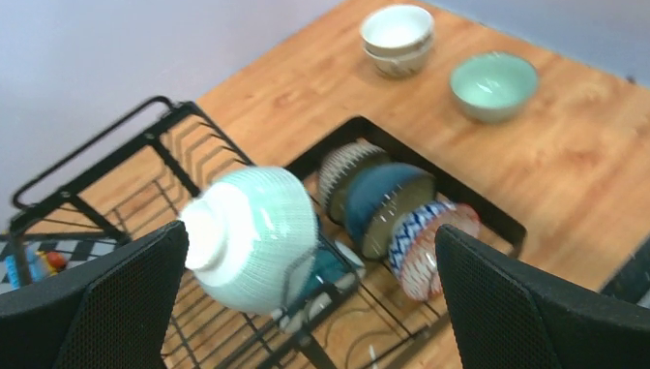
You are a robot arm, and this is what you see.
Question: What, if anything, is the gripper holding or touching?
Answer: The gripper does not appear to be holding anything.

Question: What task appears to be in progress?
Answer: The task appears to be moving bowls to or from a dish rack.

Question: The surface at (128, 275) and the surface at (79, 46): which one is nearer to the camera?
Answer: surface at (128, 275)

Question: Order the surface at (128, 165) and the spot at (254, 236) by distance to the camera: which is closest?
Answer: spot at (254, 236)

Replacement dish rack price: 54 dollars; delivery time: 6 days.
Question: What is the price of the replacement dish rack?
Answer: The price of the replacement dish rack is 54 dollars.

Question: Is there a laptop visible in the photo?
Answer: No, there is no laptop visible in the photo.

Question: Give me the direct distance from the surface at (128, 165) to the spot at (254, 236). In millimetres, please. Leave out the unit.
Answer: 582

